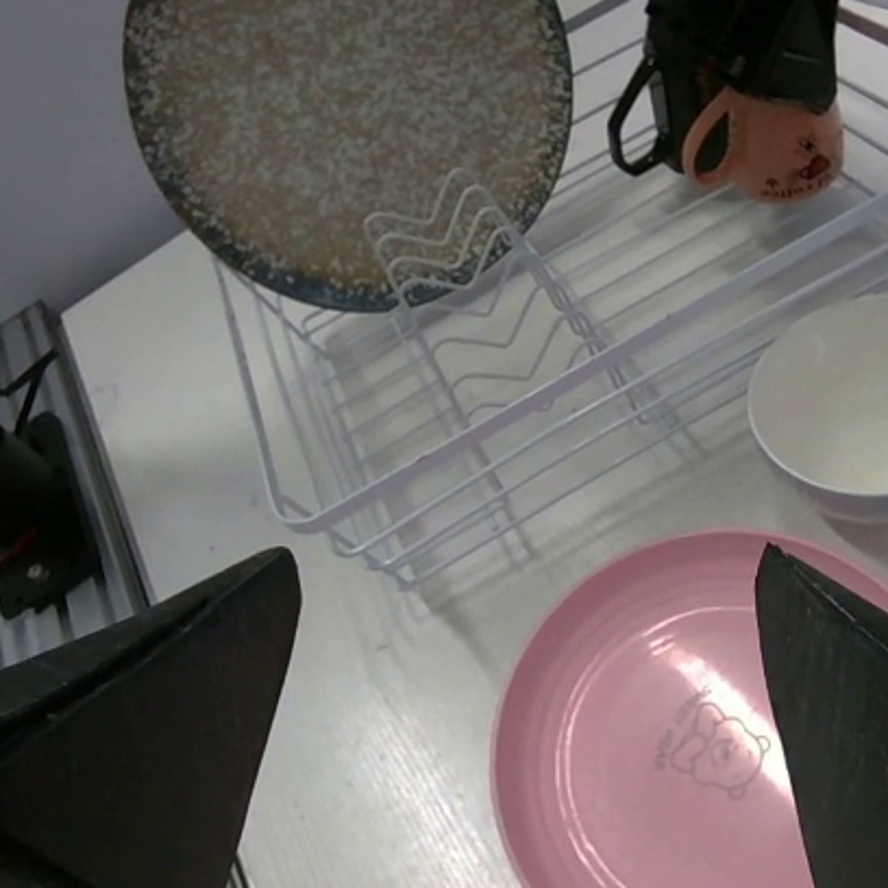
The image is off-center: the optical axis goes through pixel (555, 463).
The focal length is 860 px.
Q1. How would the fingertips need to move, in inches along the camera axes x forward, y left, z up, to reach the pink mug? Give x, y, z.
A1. 13.8, -5.5, 7.8

